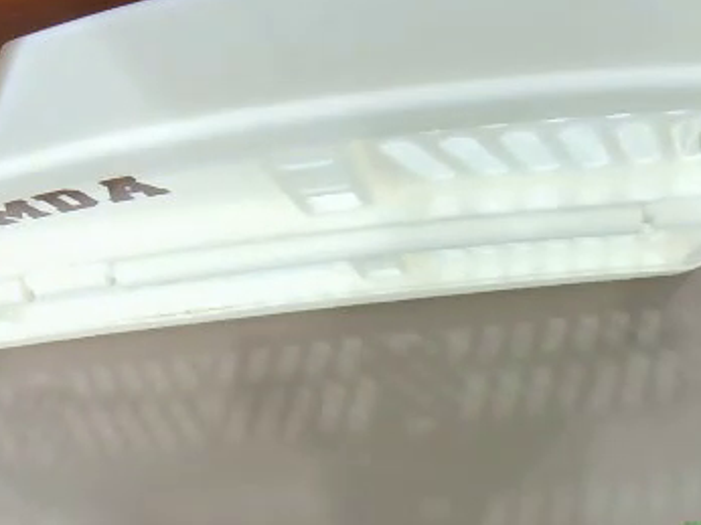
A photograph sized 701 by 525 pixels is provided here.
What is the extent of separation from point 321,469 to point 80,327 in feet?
0.338

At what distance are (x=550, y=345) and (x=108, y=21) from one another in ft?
0.670

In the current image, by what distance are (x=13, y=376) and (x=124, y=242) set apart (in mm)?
149

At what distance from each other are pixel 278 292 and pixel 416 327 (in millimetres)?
50

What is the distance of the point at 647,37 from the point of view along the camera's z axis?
0.261ft

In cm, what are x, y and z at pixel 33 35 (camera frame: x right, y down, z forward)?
(-3.5, -2.5, 7.2)

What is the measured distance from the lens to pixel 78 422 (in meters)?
0.271

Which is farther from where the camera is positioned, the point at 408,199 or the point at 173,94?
the point at 408,199

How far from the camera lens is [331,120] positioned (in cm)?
9.7

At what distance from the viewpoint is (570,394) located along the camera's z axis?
0.241m

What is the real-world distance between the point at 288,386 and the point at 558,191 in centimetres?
13.8

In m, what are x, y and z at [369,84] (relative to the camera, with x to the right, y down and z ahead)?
(0.002, -0.022, 0.091)

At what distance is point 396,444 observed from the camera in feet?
0.813

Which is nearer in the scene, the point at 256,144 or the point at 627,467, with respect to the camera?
the point at 256,144

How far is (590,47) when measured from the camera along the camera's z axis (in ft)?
0.270

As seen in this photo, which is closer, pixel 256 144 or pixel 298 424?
pixel 256 144

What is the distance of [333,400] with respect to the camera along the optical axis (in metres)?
0.255

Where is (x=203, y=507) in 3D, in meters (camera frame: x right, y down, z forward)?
(-0.056, 0.088, 0.255)

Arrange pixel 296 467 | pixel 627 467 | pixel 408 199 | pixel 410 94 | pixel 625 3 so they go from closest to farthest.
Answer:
pixel 625 3
pixel 410 94
pixel 408 199
pixel 627 467
pixel 296 467

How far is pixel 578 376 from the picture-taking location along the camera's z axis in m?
0.242

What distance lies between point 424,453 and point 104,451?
123 mm

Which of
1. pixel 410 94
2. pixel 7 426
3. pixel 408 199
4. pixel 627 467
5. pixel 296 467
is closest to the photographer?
pixel 410 94

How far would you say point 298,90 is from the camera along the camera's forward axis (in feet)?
0.299
